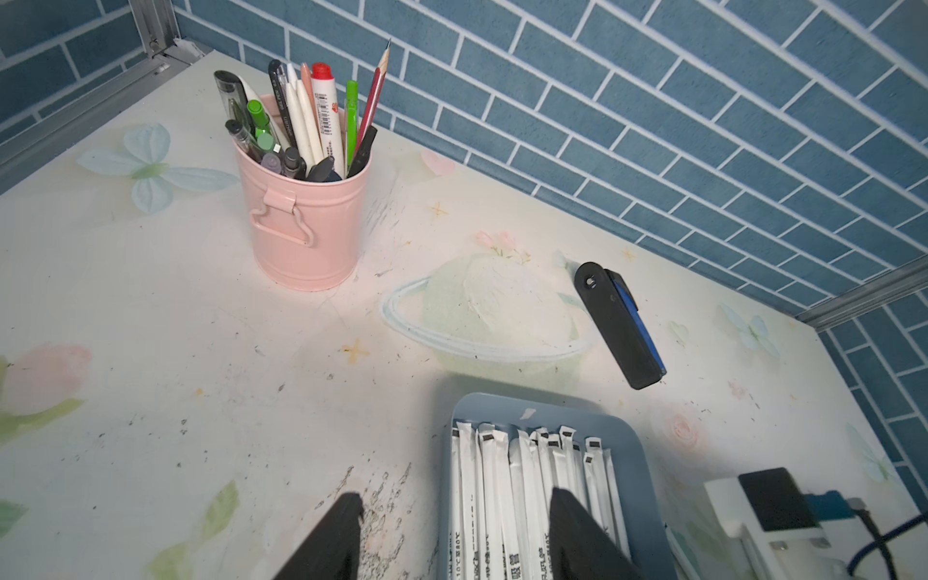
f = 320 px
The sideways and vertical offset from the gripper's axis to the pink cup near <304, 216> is 10.6 cm left and 3.9 cm up.
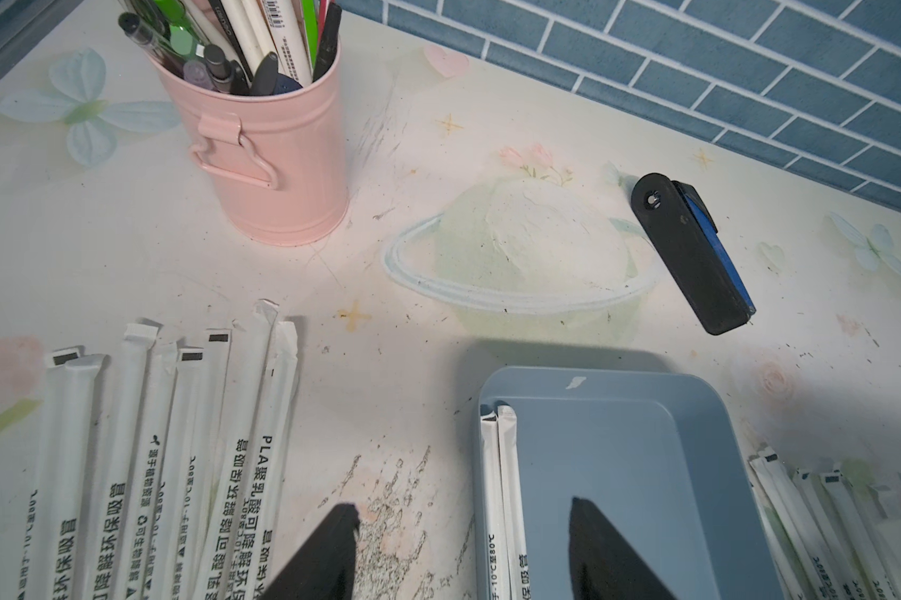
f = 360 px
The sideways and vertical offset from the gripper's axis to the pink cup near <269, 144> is 10.3 cm left and 7.2 cm up.
